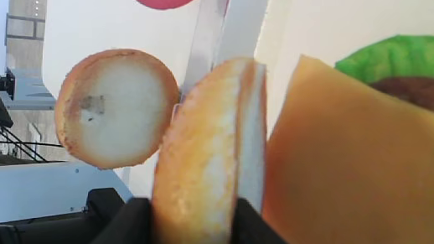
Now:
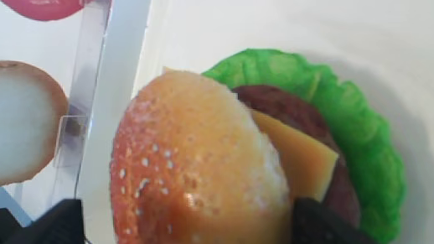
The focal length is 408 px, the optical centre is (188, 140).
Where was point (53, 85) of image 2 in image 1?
[166, 74]
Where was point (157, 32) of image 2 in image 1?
[278, 17]
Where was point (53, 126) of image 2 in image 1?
[164, 113]
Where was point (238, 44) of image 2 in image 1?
[377, 29]
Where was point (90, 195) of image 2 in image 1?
hidden
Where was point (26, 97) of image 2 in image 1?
[142, 84]
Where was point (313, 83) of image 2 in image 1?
out of view
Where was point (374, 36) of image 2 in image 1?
out of view
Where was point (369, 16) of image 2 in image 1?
out of view
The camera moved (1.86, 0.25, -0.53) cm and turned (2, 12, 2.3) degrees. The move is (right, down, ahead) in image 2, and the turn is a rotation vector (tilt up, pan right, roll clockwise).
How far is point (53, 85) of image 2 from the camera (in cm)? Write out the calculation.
In image 1: (166, 74)
Lens distortion: small
With the camera's turn undone = (166, 74) rotated by (-2, -12, -2.3) degrees = (76, 89)
Disparity in x = 76 − 53 = 23 px
Pixels from centre = 76 − 188 = -112 px
Depth = (focal length × move right − pixels from centre × move ahead) / disparity = (408 × 1.86 − (-112) × (-0.53)) / 23 = (758.88 − 59.36) / 23 = 699.52 / 23 = 30.4 cm
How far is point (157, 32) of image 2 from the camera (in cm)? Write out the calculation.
In image 1: (278, 17)
Lens distortion: small
With the camera's turn undone = (278, 17) rotated by (-2, -12, -2.3) degrees = (186, 33)
Disparity in x = 186 − 157 = 29 px
Pixels from centre = 186 − 188 = -2 px
Depth = (focal length × move right − pixels from centre × move ahead) / disparity = (408 × 1.86 − (-2) × (-0.53)) / 29 = (758.88 − 1.06) / 29 = 757.82 / 29 = 26.1 cm
